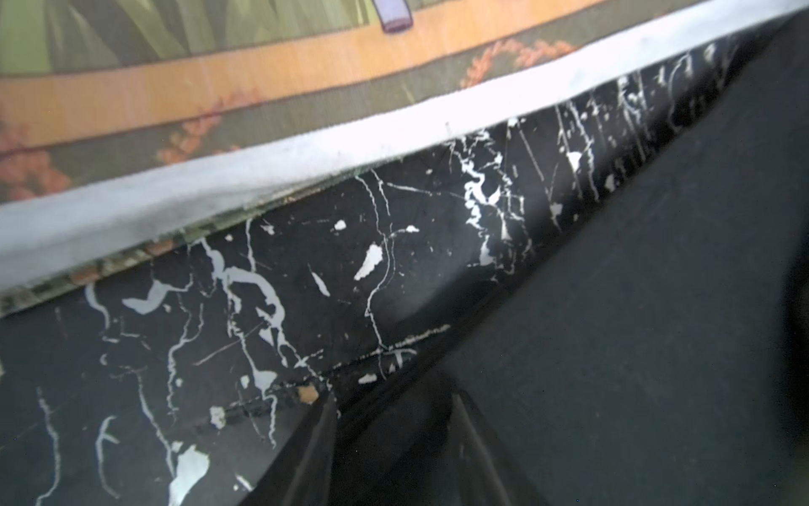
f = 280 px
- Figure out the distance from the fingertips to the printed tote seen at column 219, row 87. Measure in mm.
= 110
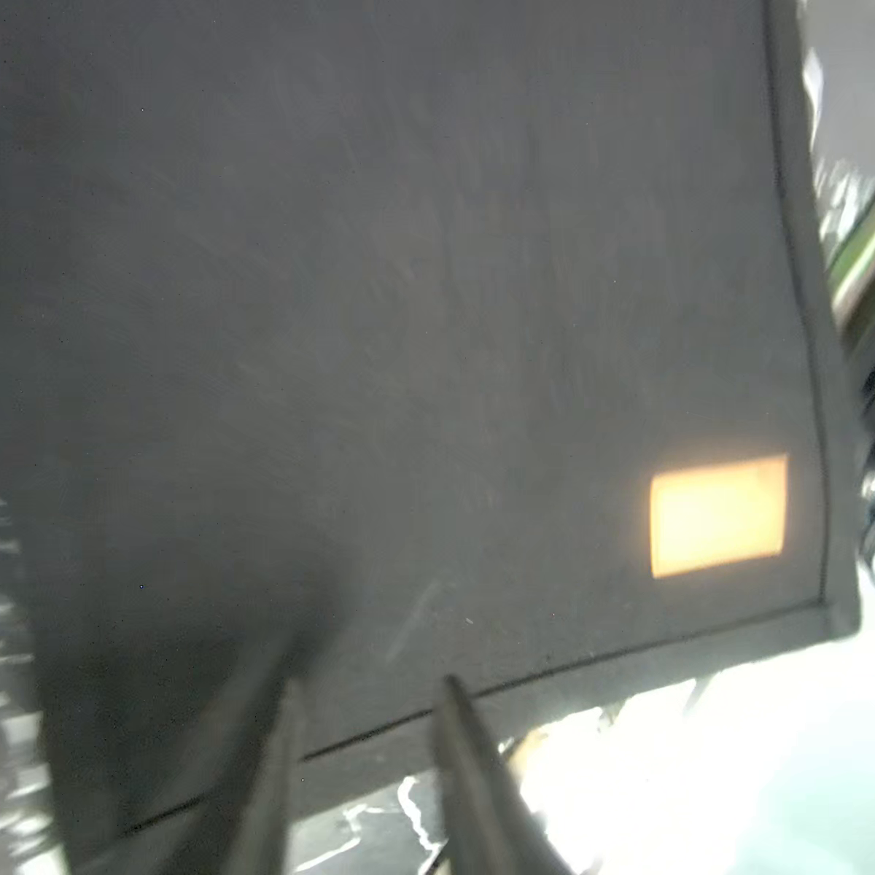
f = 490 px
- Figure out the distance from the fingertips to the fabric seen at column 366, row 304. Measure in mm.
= 89
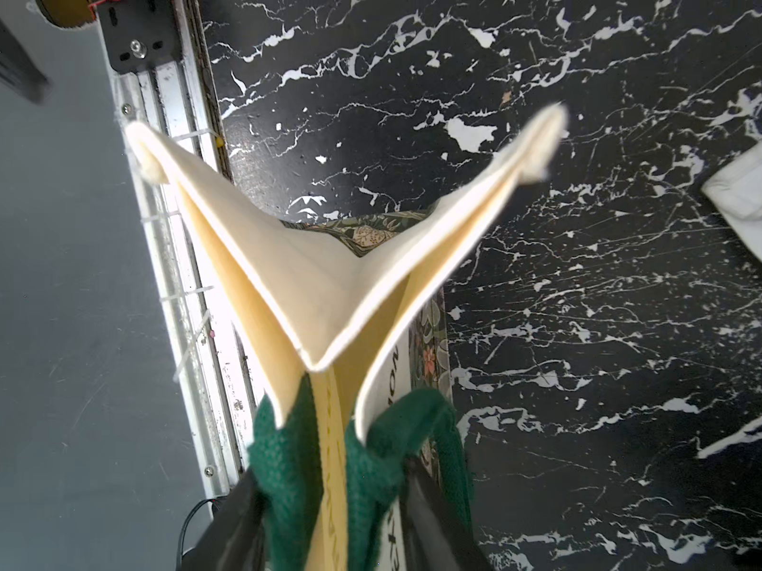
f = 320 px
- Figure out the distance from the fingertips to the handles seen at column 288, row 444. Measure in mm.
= 31
